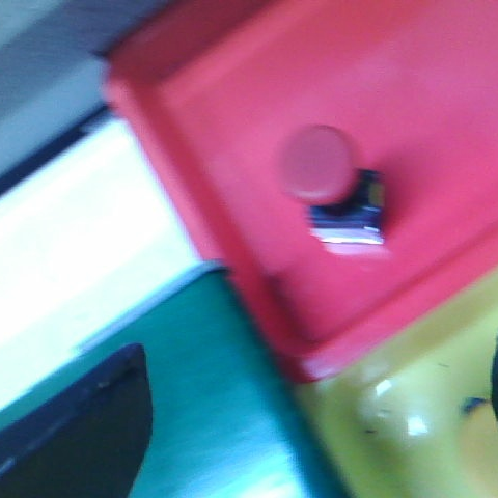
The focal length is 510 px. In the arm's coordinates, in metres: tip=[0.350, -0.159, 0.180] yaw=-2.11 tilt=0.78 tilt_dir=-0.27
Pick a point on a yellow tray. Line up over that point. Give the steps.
Yellow tray: pixel (399, 438)
Going straight down, the gripper lands at: (411, 415)
Error right in the image ≈ -0.007 m
Error up in the image ≈ -0.010 m
Image right, in the arm's axes = (cos(yaw), sin(yaw)) = (cos(-2.11), sin(-2.11)) = (-0.513, -0.858)
Image up, in the arm's axes = (-sin(yaw), cos(yaw)) = (0.858, -0.513)
Move = error right × image right + error up × image up = -0.007 × (-0.513, -0.858) + (-0.010) × (0.858, -0.513) = (-0.005, 0.011) m
Goal = tip + move = (0.350, -0.159) + (-0.005, 0.011) = (0.345, -0.148) m
Length of the move = √((-0.005)² + 0.011²) = 0.012 m
Lined up before the move (within 0.02 m)? 0.012 < 0.02, so yes
